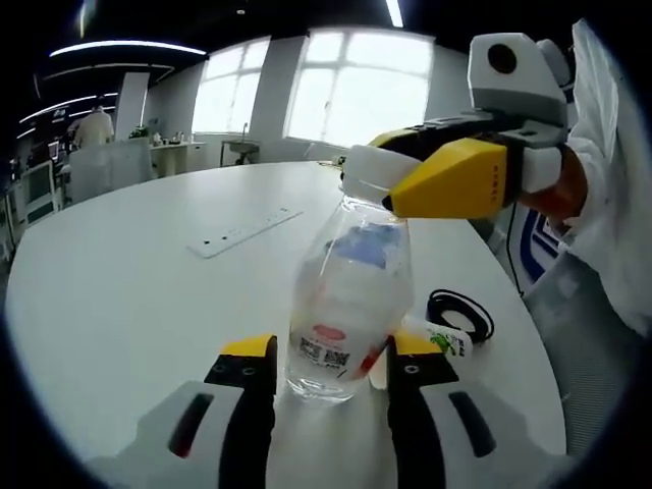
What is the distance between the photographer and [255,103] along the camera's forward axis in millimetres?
2605

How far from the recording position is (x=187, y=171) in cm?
256.5

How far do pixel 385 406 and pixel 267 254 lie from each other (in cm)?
26.1

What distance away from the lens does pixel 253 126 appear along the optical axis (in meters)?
2.751

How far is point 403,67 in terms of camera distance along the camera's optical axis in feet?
5.945

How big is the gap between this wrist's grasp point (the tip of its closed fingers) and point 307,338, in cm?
3.9

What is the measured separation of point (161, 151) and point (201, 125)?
0.975 metres

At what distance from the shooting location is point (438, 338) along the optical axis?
0.146 m

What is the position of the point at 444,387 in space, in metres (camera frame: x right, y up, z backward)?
(0.040, -0.051, -0.055)

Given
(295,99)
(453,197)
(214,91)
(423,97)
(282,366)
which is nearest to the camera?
(453,197)

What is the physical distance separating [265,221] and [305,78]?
2.882 meters

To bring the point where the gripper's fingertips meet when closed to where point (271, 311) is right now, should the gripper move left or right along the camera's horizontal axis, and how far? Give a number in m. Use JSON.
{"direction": "left", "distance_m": 0.063}

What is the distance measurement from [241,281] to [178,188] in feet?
1.626

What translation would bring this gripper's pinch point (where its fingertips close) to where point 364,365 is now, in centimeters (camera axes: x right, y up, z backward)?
(1.8, -1.0, 3.2)

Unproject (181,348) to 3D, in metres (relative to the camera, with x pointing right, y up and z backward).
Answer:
(-0.136, -0.097, -0.142)

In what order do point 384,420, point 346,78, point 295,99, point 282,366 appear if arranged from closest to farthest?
point 384,420 → point 282,366 → point 346,78 → point 295,99

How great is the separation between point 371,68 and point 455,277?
2722mm

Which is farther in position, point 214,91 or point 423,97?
point 214,91

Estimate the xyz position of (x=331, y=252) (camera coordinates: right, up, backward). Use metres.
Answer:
(0.000, -0.003, -0.077)

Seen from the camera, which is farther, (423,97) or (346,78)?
(346,78)

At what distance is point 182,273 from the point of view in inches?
9.05

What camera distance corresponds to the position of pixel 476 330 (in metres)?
0.234

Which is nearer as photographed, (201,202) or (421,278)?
(421,278)

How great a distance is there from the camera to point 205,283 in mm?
227

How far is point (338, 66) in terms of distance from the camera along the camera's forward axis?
81.91 inches

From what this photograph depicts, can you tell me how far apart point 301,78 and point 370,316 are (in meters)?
3.217

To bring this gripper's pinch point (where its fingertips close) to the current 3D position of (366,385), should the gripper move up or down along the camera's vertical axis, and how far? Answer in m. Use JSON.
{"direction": "down", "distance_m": 0.076}
